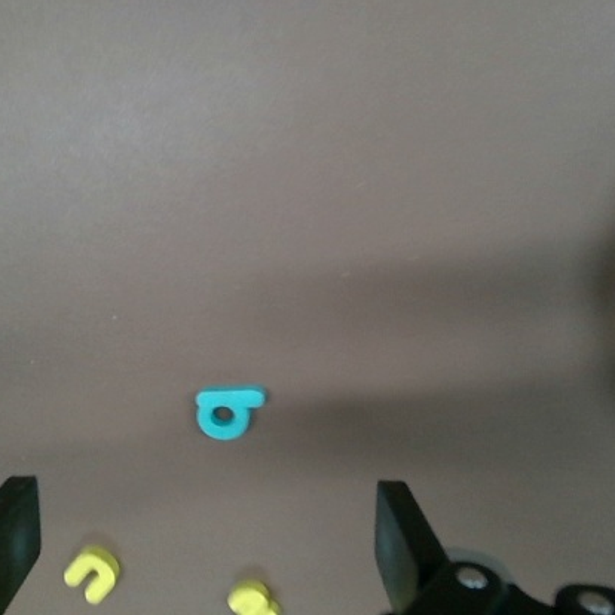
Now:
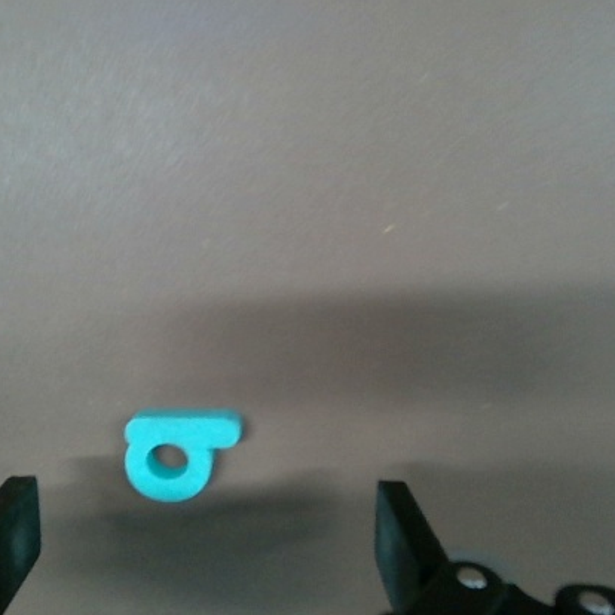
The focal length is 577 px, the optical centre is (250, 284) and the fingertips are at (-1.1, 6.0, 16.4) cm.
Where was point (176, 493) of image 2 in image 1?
[227, 435]
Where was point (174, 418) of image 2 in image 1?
[225, 391]
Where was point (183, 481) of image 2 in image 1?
[231, 428]
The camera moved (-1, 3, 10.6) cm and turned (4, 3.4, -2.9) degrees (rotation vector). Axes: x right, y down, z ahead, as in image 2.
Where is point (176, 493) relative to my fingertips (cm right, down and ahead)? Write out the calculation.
Match in image 1: (227, 435)
Lens distortion: small, but the point shifts too little to triangulate reliably
Depth by eye ≈ 16.2 cm
Right of the camera = (x - centre x) × depth / focal length = (176 - 250) × 16.2 / 577 = -2.1 cm
Down from the camera = (y - centre y) × depth / focal length = (493 - 284) × 16.2 / 577 = 5.9 cm
From the fingertips = (right, down, depth) - fingertips = (-2.1, 5.9, 16.2) - (-1.1, 6.0, 16.4) = (-1.0, -0.1, -0.2) cm
Between the fingers? yes
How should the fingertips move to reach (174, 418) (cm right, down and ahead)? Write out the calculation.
Match in image 1: (225, 391)
Lens distortion: small, but the point shifts too little to triangulate reliably
Depth by eye ≈ 16.2 cm
Right of the camera = (x - centre x) × depth / focal length = (174 - 250) × 16.2 / 577 = -2.1 cm
Down from the camera = (y - centre y) × depth / focal length = (418 - 284) × 16.2 / 577 = 3.8 cm
From the fingertips = (right, down, depth) - fingertips = (-2.1, 3.8, 16.2) - (-1.1, 6.0, 16.4) = (-1.0, -2.2, -0.2) cm
Between the fingers? no
